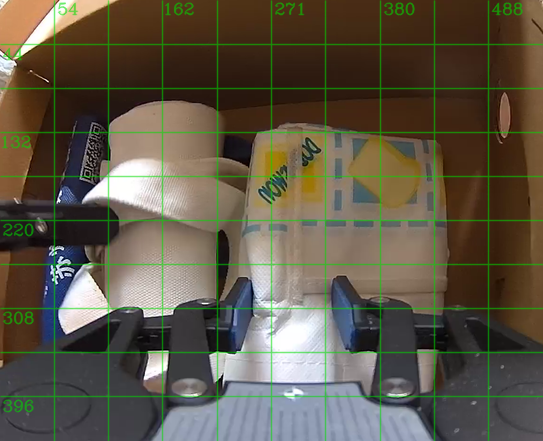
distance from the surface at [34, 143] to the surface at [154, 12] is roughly 11.7 cm
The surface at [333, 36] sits 17.0 cm from the camera.
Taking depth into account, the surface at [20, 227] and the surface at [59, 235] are 2.0 cm apart.
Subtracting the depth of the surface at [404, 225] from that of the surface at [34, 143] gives 4.2 cm.
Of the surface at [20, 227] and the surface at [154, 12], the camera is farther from the surface at [154, 12].
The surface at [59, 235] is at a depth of 14.4 cm.
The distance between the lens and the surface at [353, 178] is 15.7 cm.
